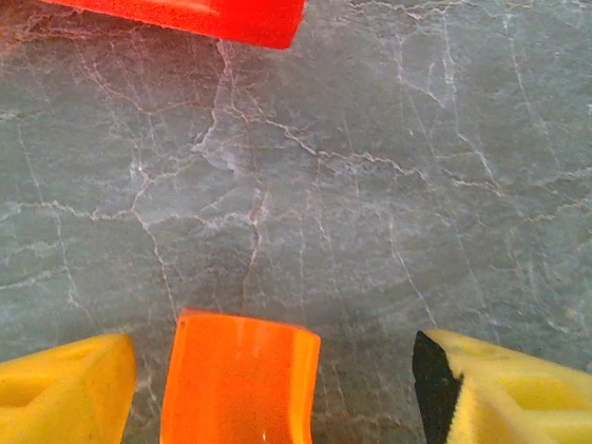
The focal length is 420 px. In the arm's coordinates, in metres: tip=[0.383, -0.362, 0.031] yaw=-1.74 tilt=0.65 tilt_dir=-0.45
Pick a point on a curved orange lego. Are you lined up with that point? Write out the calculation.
Curved orange lego: pixel (241, 382)
Going straight down, the gripper lands at: (269, 351)
Gap right in the image ≈ -0.006 m
Gap up in the image ≈ -0.006 m
Image right, in the arm's axes = (cos(yaw), sin(yaw)) = (cos(-1.74), sin(-1.74)) = (-0.168, -0.986)
Image up, in the arm's axes = (-sin(yaw), cos(yaw)) = (0.986, -0.168)
Move = gap right × image right + gap up × image up = -0.006 × (-0.168, -0.986) + (-0.006) × (0.986, -0.168) = (-0.005, 0.007) m
Goal = tip + move = (0.383, -0.362) + (-0.005, 0.007) = (0.378, -0.355) m
Distance to move = √((-0.005)² + 0.007²) = 0.009 m
Lined up (within 0.02 m)? 0.009 < 0.02, so yes
